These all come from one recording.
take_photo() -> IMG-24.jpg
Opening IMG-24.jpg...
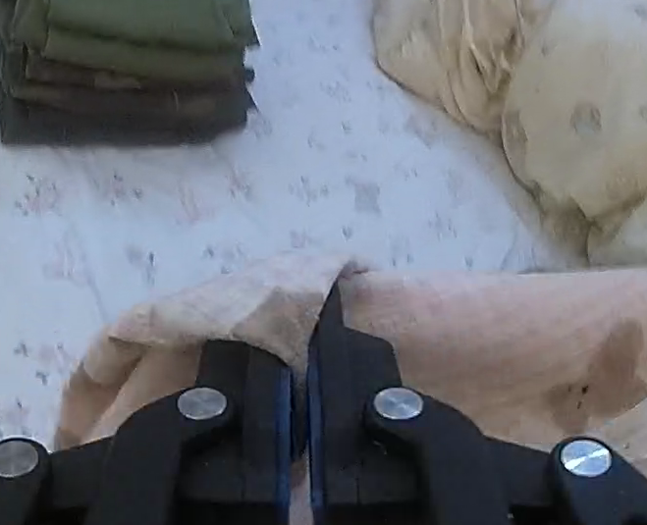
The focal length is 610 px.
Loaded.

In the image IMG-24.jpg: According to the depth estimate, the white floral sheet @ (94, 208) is 60.3cm from the camera.
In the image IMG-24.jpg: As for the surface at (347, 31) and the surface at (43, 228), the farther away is the surface at (347, 31).
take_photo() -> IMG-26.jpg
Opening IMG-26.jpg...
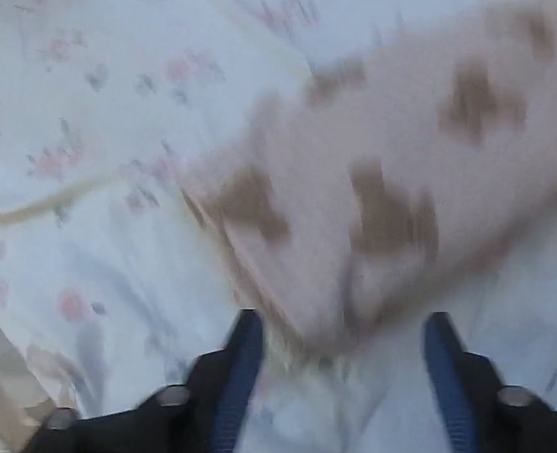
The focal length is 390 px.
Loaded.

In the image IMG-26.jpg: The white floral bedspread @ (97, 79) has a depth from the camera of 26.7cm.
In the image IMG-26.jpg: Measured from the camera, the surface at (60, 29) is 28.7cm away.
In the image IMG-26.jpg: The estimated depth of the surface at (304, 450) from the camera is 19.1cm.
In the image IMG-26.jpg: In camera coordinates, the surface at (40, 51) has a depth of 28.5cm.
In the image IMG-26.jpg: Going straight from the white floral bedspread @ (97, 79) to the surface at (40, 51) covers 9.2cm.
